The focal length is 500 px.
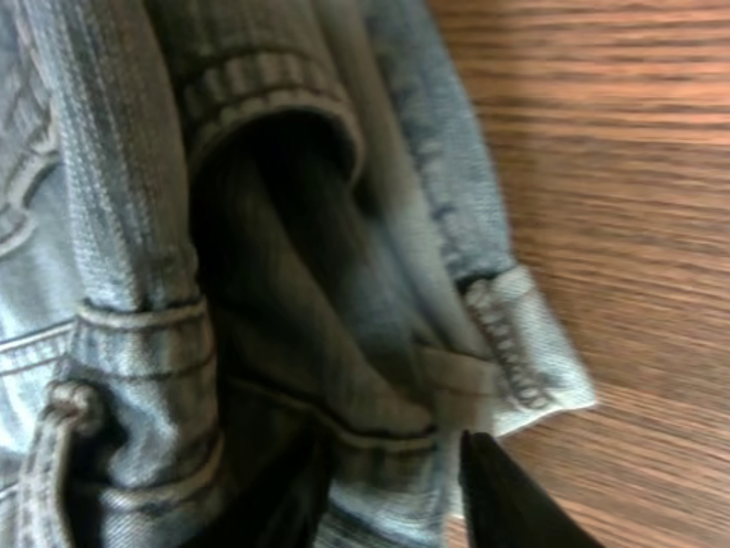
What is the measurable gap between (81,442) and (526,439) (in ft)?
0.301

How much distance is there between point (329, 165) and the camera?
10.2cm

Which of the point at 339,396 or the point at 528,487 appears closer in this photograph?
the point at 528,487

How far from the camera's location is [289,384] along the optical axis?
10.9cm

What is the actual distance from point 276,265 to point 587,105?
0.069m

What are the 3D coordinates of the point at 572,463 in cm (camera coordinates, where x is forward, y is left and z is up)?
(11.0, -4.8, -4.4)

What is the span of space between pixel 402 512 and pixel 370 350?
36 millimetres

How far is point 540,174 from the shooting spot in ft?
0.320

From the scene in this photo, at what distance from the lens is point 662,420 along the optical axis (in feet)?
0.323

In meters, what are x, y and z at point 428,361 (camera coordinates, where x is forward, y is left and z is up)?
(0.108, -0.014, -0.019)

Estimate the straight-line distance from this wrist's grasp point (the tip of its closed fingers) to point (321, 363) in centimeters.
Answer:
2.4

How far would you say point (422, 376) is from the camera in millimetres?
108

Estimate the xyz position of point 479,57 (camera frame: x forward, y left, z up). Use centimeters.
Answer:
(9.7, -2.3, 4.3)

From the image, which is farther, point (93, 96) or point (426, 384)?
point (426, 384)

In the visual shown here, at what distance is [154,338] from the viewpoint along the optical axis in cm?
8.4

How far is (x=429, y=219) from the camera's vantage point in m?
0.105

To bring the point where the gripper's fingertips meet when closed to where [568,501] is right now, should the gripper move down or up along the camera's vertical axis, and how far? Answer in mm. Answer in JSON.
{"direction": "down", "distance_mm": 19}

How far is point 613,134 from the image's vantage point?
0.089m

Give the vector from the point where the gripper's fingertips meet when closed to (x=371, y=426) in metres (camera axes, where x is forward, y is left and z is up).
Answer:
(0.008, 0.004, 0.003)

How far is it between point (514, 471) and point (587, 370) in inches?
1.63

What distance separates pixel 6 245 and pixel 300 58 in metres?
0.116

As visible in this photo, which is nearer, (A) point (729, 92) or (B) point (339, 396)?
(A) point (729, 92)

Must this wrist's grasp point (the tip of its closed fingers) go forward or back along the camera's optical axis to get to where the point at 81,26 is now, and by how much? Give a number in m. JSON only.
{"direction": "back", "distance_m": 0.023}

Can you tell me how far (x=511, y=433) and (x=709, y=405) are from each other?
4.2 centimetres

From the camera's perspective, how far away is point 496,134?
3.92 inches
